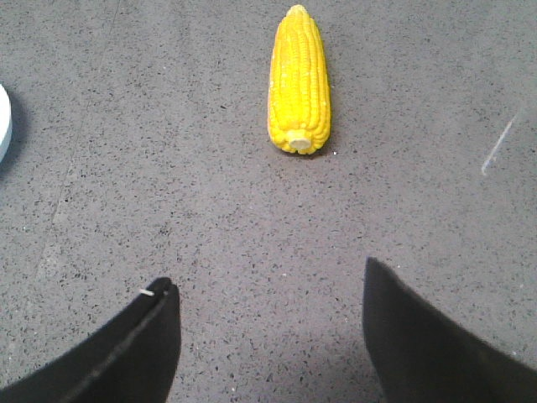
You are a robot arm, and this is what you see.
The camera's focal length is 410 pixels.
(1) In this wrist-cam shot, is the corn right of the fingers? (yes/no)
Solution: yes
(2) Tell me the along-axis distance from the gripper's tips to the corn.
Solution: ~23.7 cm
